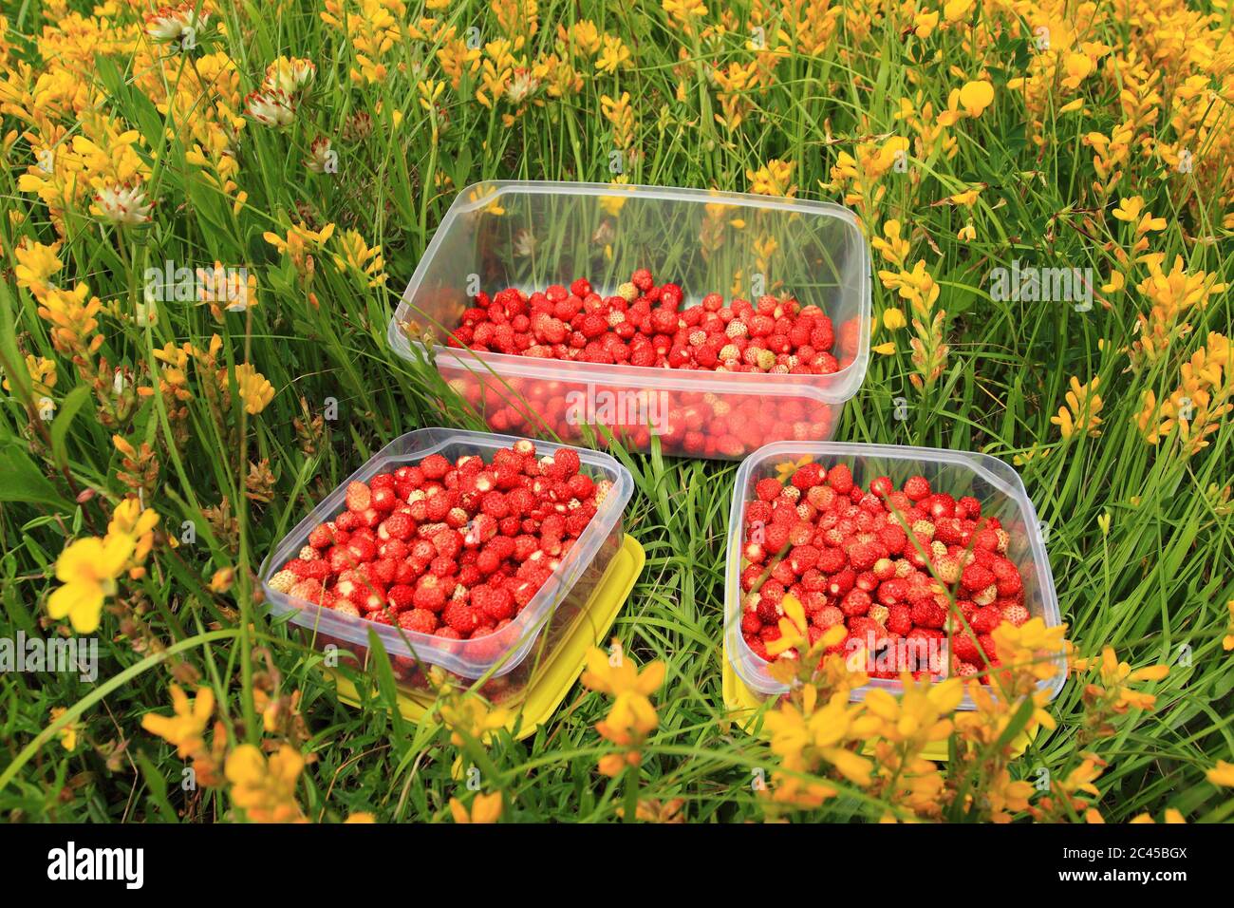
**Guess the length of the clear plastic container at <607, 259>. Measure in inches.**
9.7

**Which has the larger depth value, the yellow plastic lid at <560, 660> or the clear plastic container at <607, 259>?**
clear plastic container

